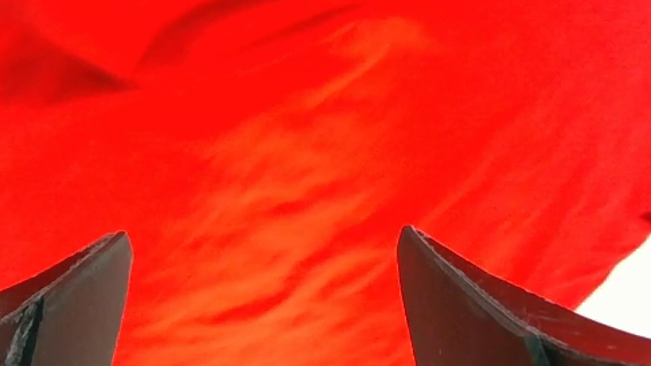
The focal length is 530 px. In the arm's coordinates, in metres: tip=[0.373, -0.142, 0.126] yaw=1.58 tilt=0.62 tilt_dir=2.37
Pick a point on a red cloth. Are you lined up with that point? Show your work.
Red cloth: pixel (257, 62)
Going straight down, the gripper lands at: (153, 119)
Offset right in the image: about 0.051 m
Offset up in the image: about 0.021 m
Image right, in the arm's axes = (cos(yaw), sin(yaw)) = (cos(1.58), sin(1.58)) = (-0.009, 1.000)
Image up, in the arm's axes = (-sin(yaw), cos(yaw)) = (-1.000, -0.009)
Move = offset right * image right + offset up * image up = 0.051 * (-0.009, 1.000) + 0.021 * (-1.000, -0.009) = (-0.021, 0.051) m
New position = tip + move = (0.373, -0.142) + (-0.021, 0.051) = (0.352, -0.091) m
Distance to move = sqrt((-0.021)^2 + 0.051^2) = 0.055 m
Lined up (within 0.02 m)? 0.055 >= 0.02, so no
